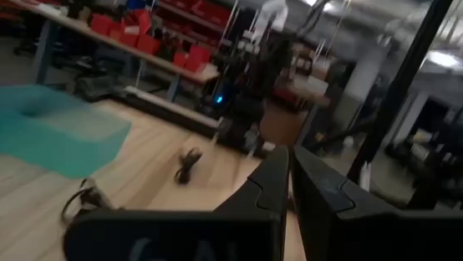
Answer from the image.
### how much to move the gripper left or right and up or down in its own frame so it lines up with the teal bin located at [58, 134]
left: 30.1 cm, down: 9.8 cm

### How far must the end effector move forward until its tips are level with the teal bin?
24.2 cm

